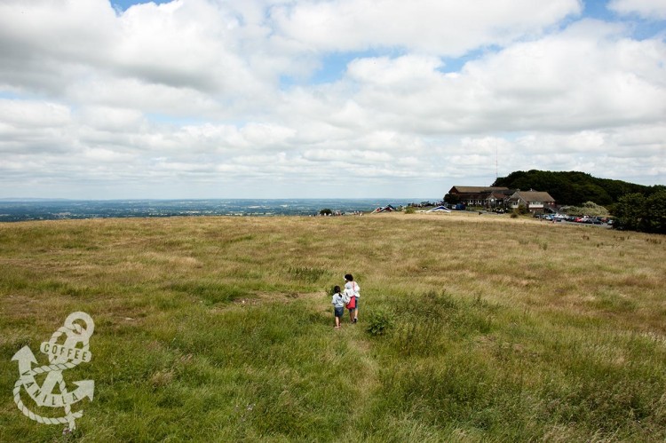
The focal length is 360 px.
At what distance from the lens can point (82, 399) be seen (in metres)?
5.50

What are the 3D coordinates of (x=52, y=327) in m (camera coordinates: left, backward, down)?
(6.71, -8.52, 2.53)

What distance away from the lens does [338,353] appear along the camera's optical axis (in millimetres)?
7949

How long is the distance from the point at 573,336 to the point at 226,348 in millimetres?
9029

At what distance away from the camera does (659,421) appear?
594 centimetres

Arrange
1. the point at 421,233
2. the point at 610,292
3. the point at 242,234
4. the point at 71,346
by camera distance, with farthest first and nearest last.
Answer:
the point at 421,233, the point at 242,234, the point at 610,292, the point at 71,346

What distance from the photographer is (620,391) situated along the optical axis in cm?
647

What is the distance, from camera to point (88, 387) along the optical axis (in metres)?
5.74

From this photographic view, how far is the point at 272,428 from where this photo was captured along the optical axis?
5254 millimetres

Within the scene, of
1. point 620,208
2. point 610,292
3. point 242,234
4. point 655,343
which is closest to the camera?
point 655,343

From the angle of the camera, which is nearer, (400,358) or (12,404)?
(12,404)

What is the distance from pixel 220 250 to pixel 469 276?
17.0m

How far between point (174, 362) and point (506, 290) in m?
14.3

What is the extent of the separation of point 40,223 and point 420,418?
41338mm

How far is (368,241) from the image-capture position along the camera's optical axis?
33312 mm

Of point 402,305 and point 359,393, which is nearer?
point 359,393

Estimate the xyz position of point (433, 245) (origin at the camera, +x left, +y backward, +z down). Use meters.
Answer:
(-8.99, -31.75, 2.14)

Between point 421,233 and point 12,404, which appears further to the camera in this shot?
point 421,233

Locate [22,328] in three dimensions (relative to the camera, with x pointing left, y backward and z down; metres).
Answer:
(7.14, -8.19, 2.47)

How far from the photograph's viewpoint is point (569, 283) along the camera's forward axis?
18.3 m

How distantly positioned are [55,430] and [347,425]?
13.1 ft

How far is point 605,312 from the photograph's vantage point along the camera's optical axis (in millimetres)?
13578

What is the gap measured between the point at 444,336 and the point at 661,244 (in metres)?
41.9
